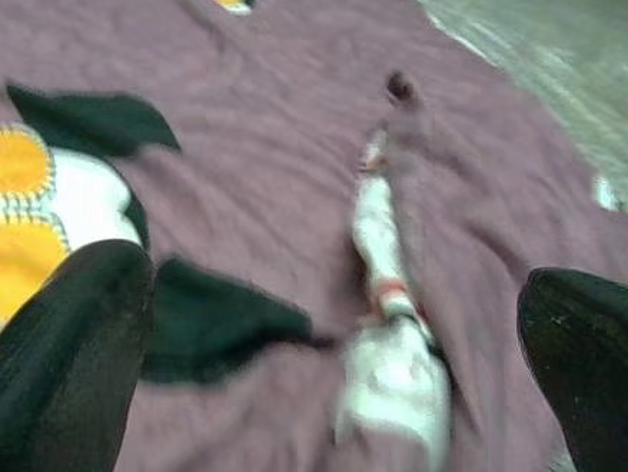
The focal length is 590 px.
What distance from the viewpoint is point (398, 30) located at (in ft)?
2.07

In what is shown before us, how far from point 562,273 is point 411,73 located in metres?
0.49

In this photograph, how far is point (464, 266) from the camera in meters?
0.25

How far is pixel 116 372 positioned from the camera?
83 millimetres

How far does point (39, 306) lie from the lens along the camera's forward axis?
73 mm

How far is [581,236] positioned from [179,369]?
0.22m

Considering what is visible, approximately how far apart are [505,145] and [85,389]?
33.7cm

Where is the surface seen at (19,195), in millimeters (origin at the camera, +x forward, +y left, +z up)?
(292, 149, 21)

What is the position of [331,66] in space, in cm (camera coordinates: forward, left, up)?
(51.6, -1.5, 14.9)

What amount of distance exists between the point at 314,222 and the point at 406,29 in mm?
389

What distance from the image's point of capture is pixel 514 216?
0.981 feet

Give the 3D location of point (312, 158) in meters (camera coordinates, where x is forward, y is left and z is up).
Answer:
(0.388, 0.001, 0.051)

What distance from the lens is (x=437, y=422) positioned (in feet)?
0.62

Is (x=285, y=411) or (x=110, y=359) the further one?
(x=285, y=411)

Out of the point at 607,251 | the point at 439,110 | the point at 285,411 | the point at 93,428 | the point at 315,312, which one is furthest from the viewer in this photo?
the point at 439,110

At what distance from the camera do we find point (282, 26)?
0.56m

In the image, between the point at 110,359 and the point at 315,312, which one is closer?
the point at 110,359

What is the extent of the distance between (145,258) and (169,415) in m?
0.12

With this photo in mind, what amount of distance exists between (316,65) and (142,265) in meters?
0.44

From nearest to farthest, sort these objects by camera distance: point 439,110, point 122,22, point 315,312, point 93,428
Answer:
point 93,428, point 315,312, point 439,110, point 122,22

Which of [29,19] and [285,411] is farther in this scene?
[29,19]

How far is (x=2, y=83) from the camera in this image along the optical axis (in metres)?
0.36

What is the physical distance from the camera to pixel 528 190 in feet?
1.07
